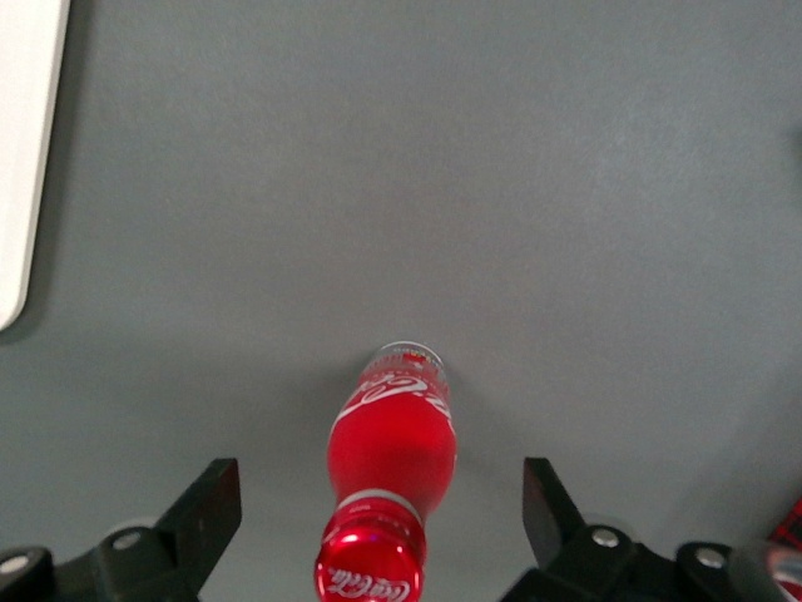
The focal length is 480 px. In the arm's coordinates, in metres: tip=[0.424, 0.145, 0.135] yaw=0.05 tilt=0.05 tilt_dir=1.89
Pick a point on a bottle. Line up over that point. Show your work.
Bottle: at (391, 442)
Going straight down, the gripper lands at: (382, 439)
Offset right in the image ≈ 0.004 m
Offset up in the image ≈ -0.001 m
Image right, in the arm's axes = (cos(yaw), sin(yaw)) = (cos(0.05), sin(0.05)) = (0.999, 0.050)
Image up, in the arm's axes = (-sin(yaw), cos(yaw)) = (-0.050, 0.999)
Move = offset right × image right + offset up × image up = 0.004 × (0.999, 0.050) + (-0.001) × (-0.050, 0.999) = (0.004, -0.001) m
Goal = tip + move = (0.424, 0.145) + (0.004, -0.001) = (0.428, 0.144) m
Length of the move = √(0.004² + (-0.001)²) = 0.004 m
Already lined up (within 0.02 m)? 0.004 < 0.02, so yes
